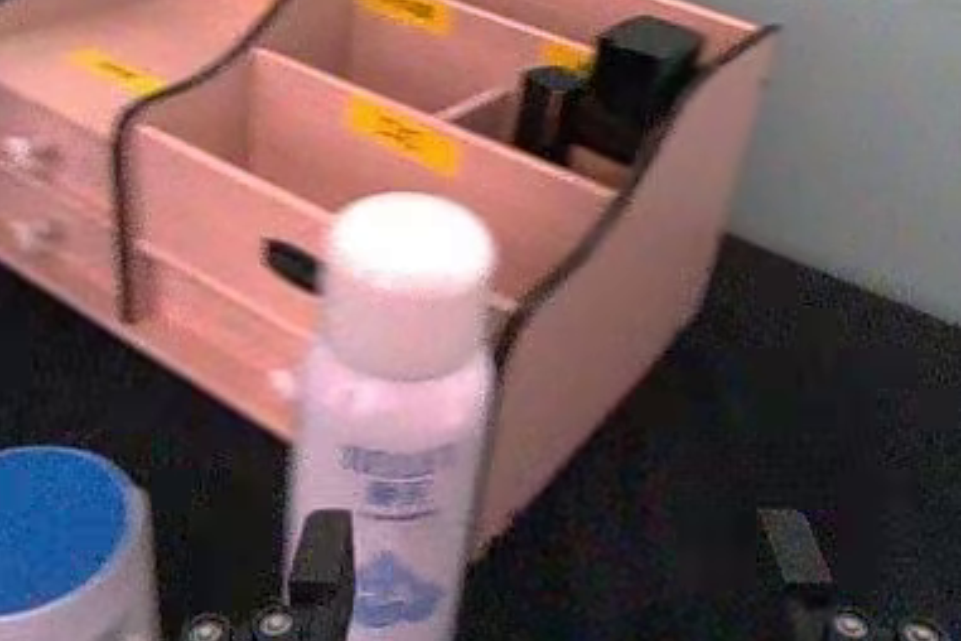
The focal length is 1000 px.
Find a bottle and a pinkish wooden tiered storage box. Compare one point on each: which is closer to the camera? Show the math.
Bottle: pixel (394, 392), depth ≈ 20.4 cm
Pinkish wooden tiered storage box: pixel (253, 49), depth ≈ 37.8 cm
Depths: 20.4 < 37.8
Answer: bottle
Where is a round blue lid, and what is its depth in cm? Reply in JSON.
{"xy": [13, 528], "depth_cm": 23.7}
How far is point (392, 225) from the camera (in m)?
0.20
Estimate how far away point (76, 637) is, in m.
0.23
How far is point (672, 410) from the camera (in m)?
0.39
